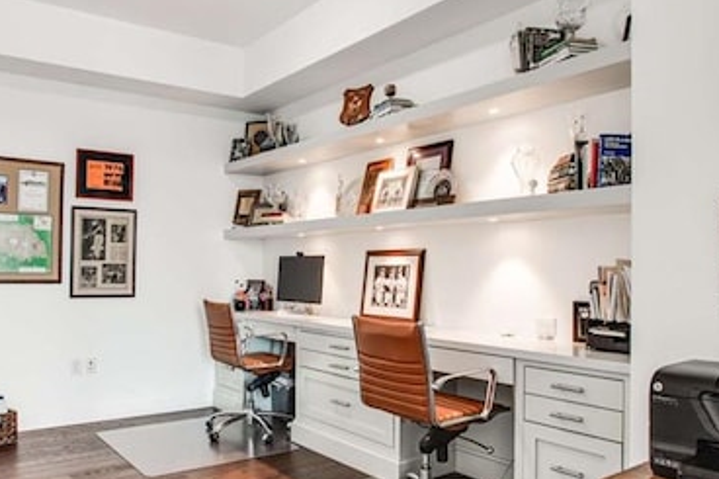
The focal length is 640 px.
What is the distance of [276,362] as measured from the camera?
4.25 m

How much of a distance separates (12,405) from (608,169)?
4.06m

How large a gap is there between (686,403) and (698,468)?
0.64ft

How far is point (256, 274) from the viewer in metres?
5.57

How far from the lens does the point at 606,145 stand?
2826mm

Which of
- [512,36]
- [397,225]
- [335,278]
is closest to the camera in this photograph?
[512,36]

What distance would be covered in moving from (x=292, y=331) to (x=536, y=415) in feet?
6.43

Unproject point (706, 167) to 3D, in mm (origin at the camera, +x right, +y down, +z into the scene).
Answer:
(1141, -230, 2208)

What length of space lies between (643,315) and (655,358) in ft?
0.51

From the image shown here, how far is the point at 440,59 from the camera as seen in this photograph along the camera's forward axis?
3.95m

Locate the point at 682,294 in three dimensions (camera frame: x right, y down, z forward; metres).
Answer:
(1.10, 0.19, 2.23)

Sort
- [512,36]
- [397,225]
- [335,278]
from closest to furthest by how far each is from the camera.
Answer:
[512,36], [397,225], [335,278]

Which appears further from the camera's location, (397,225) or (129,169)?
(129,169)

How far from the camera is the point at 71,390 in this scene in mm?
4528

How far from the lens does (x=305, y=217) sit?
5.04 metres

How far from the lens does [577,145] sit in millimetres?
3034

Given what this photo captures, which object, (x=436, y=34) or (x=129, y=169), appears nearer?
(x=436, y=34)

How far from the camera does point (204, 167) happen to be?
17.5 feet

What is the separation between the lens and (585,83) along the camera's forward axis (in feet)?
9.78

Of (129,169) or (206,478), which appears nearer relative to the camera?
(206,478)

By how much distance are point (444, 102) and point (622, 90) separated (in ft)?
2.88

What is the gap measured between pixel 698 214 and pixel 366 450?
2177mm

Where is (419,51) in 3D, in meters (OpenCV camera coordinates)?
(0.36, -1.14, 4.09)
